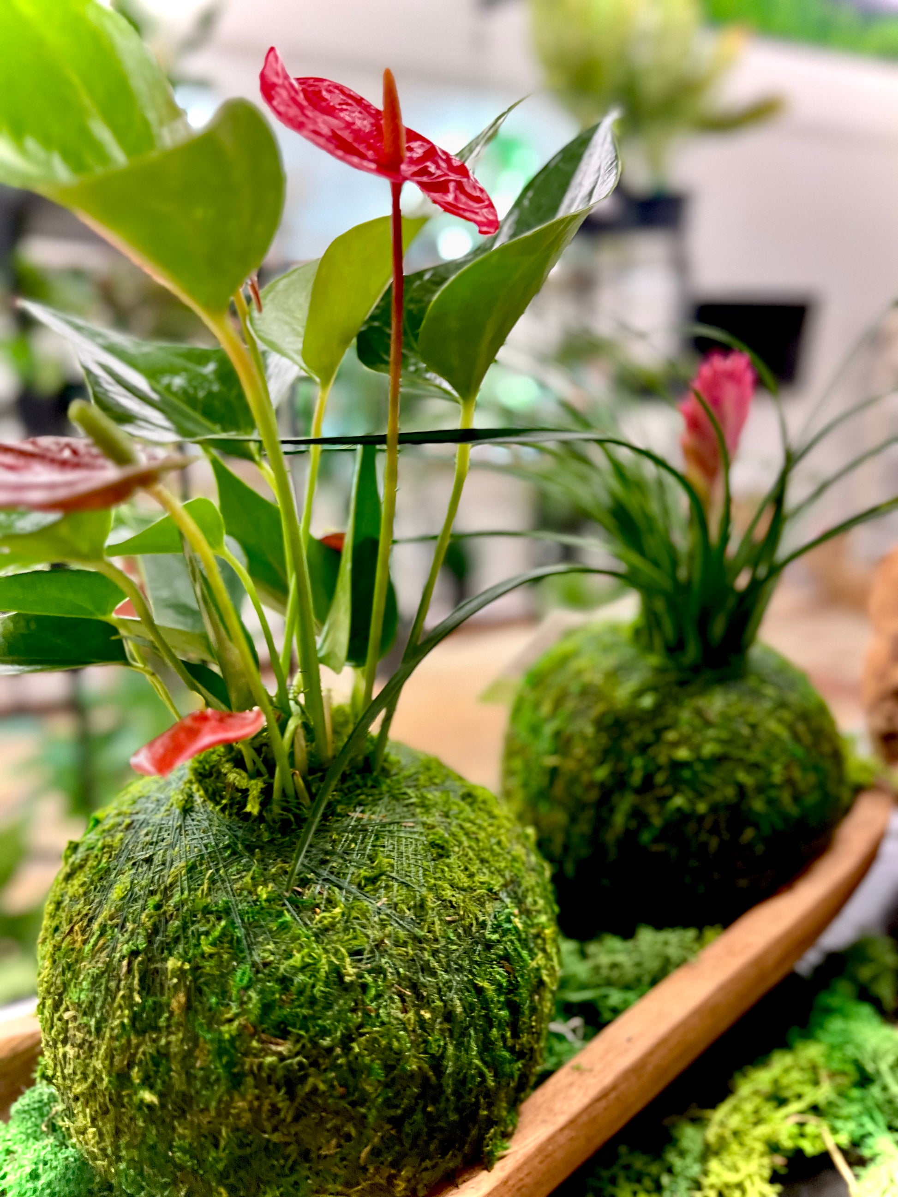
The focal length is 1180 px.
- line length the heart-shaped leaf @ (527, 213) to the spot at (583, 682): 18 cm
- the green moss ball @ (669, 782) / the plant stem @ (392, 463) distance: 17 cm
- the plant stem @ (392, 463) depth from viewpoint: 27 cm
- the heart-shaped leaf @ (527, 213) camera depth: 29 cm
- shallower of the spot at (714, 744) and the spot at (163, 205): the spot at (163, 205)
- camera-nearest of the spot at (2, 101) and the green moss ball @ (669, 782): the spot at (2, 101)
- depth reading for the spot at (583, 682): 42 cm
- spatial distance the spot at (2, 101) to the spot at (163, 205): 4 cm
